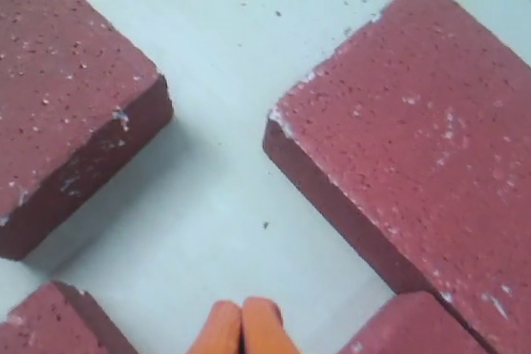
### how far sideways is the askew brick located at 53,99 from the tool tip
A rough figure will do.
Approximately 3 inches to the left.

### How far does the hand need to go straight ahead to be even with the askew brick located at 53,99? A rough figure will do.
Around 5 inches to go.

